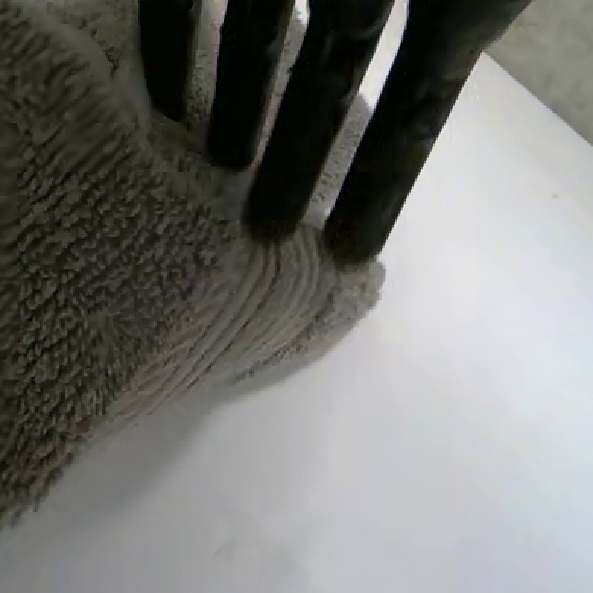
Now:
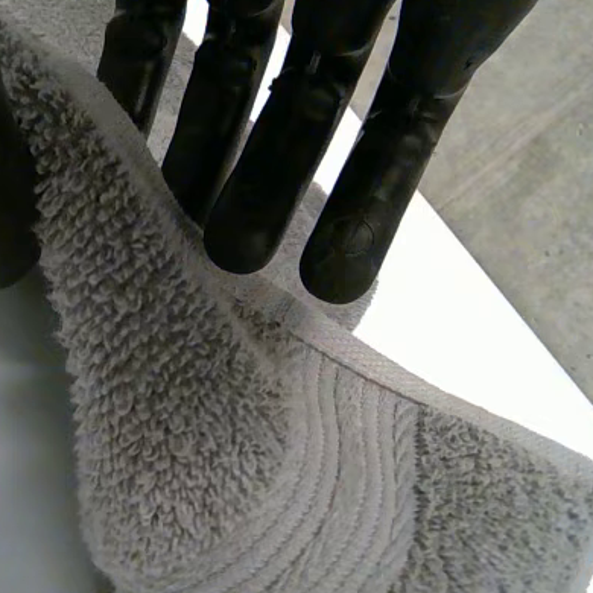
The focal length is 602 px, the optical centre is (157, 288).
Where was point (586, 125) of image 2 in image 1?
out of view
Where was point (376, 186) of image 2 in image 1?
moved
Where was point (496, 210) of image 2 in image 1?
out of view
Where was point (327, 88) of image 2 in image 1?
moved
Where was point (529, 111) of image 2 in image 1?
out of view
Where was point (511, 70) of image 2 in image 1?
out of view
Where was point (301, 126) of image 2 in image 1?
moved
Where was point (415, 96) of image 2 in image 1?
on the gripper
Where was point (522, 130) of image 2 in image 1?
out of view
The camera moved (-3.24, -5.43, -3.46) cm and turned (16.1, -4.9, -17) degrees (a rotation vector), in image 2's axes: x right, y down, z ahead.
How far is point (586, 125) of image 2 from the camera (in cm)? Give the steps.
In image 1: out of view, so can't triangulate
Estimated depth ~ 55.9 cm
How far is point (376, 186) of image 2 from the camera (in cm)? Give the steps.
In image 1: it moved, so can't triangulate
Estimated depth ~ 11.7 cm
